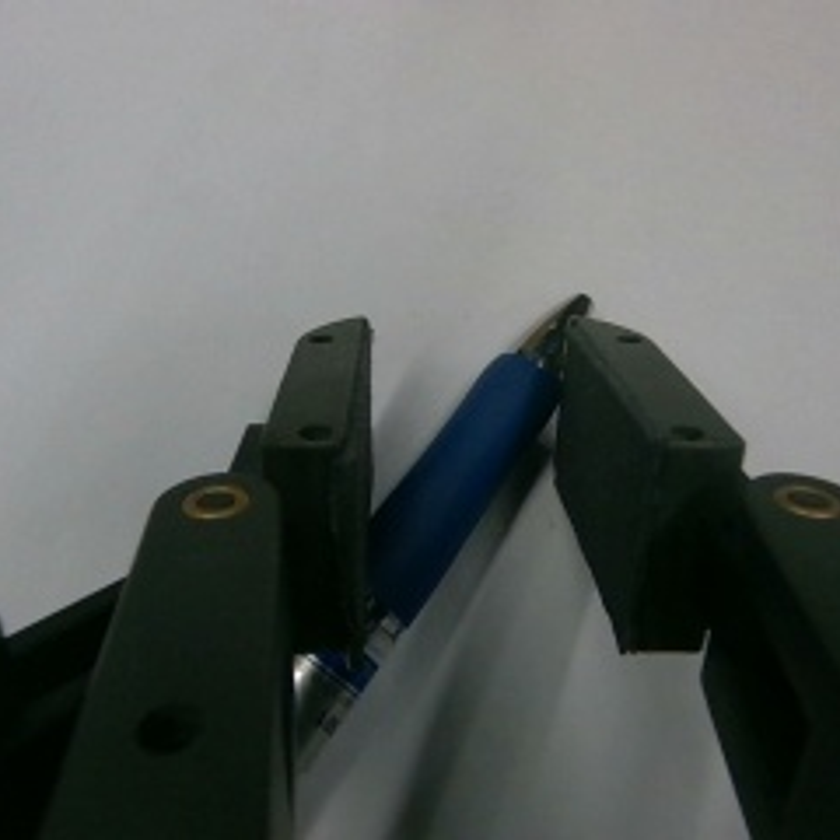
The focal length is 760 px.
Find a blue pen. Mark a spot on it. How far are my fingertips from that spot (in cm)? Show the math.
Where the fingertips would meet: at (449, 387), depth: about 10.8 cm
Blue pen: at (428, 516), depth: about 9.5 cm
Ahead = object depth - fingertip depth = 9.5 - 10.8 = -1.3 cm
Right of the fingertips: about -0.3 cm
Down from the fingertips: about 1.7 cm
Distance = sqrt(ahead^2 + right^2 + down^2) = sqrt((-1.3)^2 + (-0.3)^2 + 1.7^2) = 2.2 cm
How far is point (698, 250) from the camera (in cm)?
12.1
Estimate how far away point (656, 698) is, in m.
0.10
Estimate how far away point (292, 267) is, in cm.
12.2
